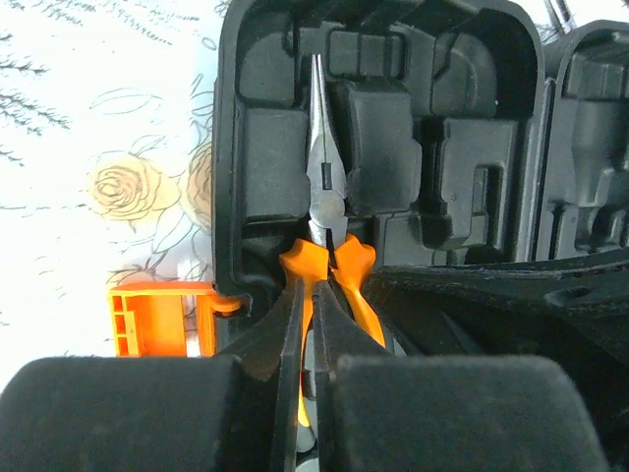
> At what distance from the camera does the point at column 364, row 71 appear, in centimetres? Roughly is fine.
approximately 15 centimetres
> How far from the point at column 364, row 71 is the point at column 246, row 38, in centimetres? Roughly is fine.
approximately 5 centimetres
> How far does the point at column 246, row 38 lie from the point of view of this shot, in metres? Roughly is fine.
approximately 0.13 metres
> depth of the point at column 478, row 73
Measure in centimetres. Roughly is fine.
approximately 17 centimetres
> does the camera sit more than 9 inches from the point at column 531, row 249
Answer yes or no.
no
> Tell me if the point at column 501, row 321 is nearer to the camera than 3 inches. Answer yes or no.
no
